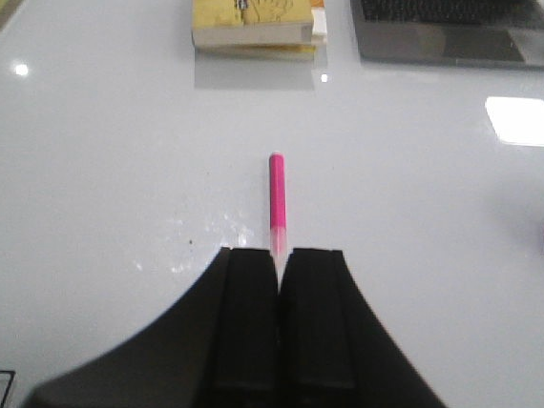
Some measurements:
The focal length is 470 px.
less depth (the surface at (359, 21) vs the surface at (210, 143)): the surface at (210, 143)
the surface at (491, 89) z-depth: 58 centimeters
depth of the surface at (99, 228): 43 centimeters
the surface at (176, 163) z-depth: 48 centimeters
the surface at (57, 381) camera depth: 7 centimeters
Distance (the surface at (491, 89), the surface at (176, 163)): 40 centimeters
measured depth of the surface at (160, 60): 59 centimeters
